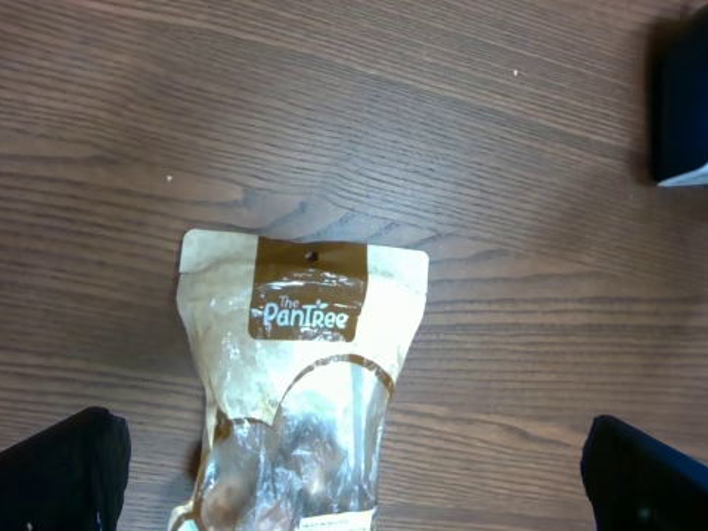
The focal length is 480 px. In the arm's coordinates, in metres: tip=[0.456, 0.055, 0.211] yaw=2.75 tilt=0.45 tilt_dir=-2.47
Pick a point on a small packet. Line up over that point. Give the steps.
Small packet: pixel (301, 311)
Going straight down, the gripper lands at: (274, 302)
Error right in the image ≈ 0.015 m
Error up in the image ≈ -0.006 m
Image right, in the arm's axes = (cos(yaw), sin(yaw)) = (cos(2.75), sin(2.75)) = (-0.924, 0.382)
Image up, in the arm's axes = (-sin(yaw), cos(yaw)) = (-0.382, -0.924)
Move = error right × image right + error up × image up = 0.015 × (-0.924, 0.382) + (-0.006) × (-0.382, -0.924) = (-0.012, 0.011) m
Target = tip + move = (0.456, 0.055) + (-0.012, 0.011) = (0.444, 0.066) m
Distance to move = √((-0.012)² + 0.011²) = 0.016 m
Already lined up (within 0.02 m)? 0.016 < 0.02, so yes
